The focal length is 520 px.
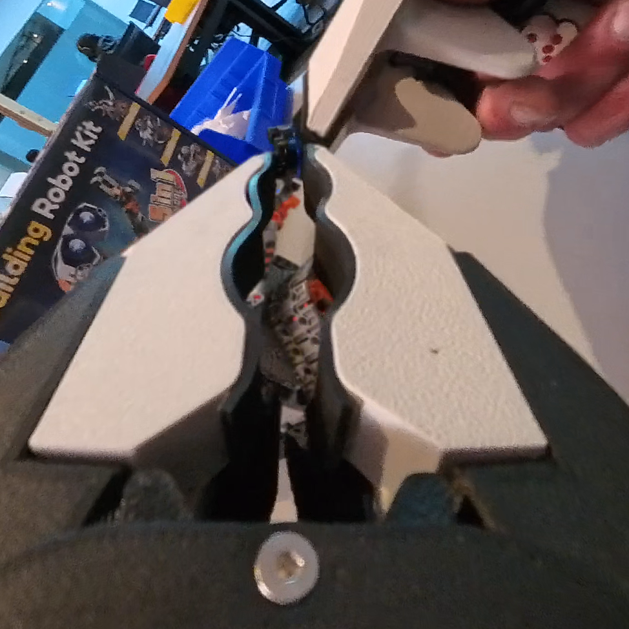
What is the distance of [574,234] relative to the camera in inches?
10.13

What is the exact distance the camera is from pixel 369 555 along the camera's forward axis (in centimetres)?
5.6

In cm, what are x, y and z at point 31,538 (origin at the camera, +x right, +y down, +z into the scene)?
(-3.0, 2.2, 6.0)

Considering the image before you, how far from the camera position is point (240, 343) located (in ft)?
0.260

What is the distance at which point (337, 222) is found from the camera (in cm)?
10.1

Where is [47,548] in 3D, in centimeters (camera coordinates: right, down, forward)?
(-2.6, 2.2, 5.6)

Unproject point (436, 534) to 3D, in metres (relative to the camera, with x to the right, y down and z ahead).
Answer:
(0.012, 0.020, 0.058)

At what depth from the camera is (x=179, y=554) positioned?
5.6 cm

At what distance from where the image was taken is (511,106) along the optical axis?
0.593 ft

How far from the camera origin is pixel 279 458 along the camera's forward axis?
0.332 meters

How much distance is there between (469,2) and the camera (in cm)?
14.4

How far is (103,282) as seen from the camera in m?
0.087
